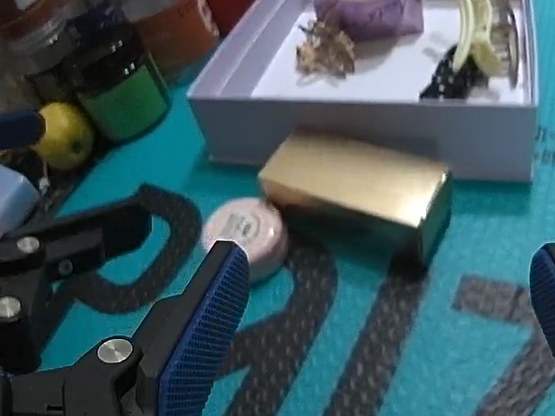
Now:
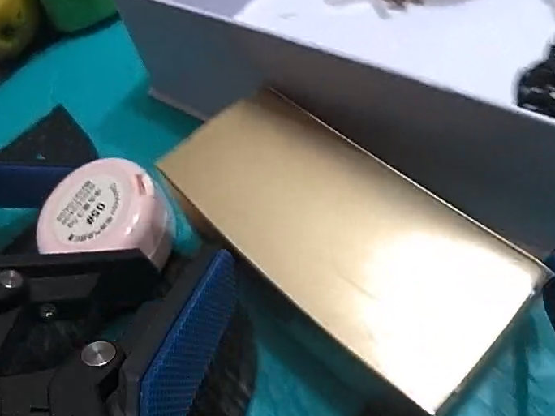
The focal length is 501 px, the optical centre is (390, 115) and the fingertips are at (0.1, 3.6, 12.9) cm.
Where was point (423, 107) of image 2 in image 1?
[379, 114]
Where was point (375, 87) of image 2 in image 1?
[355, 111]
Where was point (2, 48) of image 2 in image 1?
[73, 159]
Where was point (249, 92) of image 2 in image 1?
[290, 132]
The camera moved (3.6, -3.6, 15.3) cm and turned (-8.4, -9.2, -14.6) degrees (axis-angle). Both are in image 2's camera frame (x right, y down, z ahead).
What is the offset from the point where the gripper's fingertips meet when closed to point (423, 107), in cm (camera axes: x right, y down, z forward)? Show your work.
Same point in image 1: (379, 114)
Lens distortion: small
Corrected for the turn = (379, 114) rotated by (8.4, 9.2, 14.6) degrees = (470, 48)
Shift in y = 48 − 107 = -59 px
Pixels from centre = 48 − 115 = -67 px
Depth = (focal length × move down − pixels from centre × move ahead) ÷ shift = (501 × (-3.6) − (-67) × 15.3) ÷ (-59) = (-1803.6 − (-1025.1)) ÷ (-59) = -778.5 ÷ (-59) = 13.2 cm
Right of the camera = (x − centre x) × depth ÷ focal length = (423 − 390) × 13.2 ÷ 501 = 0.9 cm
Down from the camera = (y − centre y) × depth ÷ focal length = (107 − 115) × 13.2 ÷ 501 = -0.2 cm
From the fingertips = (right, down, depth) − fingertips = (0.9, -0.2, 13.2) − (0.1, 3.6, 12.9) = (0.8, -3.8, 0.3) cm
Between the fingers? no
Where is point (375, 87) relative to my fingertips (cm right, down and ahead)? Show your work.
Same point in image 1: (355, 111)
Lens distortion: small
Corrected for the turn = (355, 111) rotated by (8.4, 9.2, 14.6) degrees = (447, 39)
Shift in x = 447 − 375 = 72 px
Pixels from centre = 447 − 390 = 57 px
Depth = (focal length × move right − pixels from centre × move ahead) ÷ shift = (501 × 3.6 − 57 × 15.3) ÷ 72 = (1803.6 − 872.1) ÷ 72 = 931.5 ÷ 72 = 12.9 cm
Right of the camera = (x − centre x) × depth ÷ focal length = (375 − 390) × 12.9 ÷ 501 = -0.4 cm
Down from the camera = (y − centre y) × depth ÷ focal length = (87 − 115) × 12.9 ÷ 501 = -0.7 cm
From the fingertips = (right, down, depth) − fingertips = (-0.4, -0.7, 12.9) − (0.1, 3.6, 12.9) = (-0.5, -4.3, 0.0) cm
Between the fingers? no
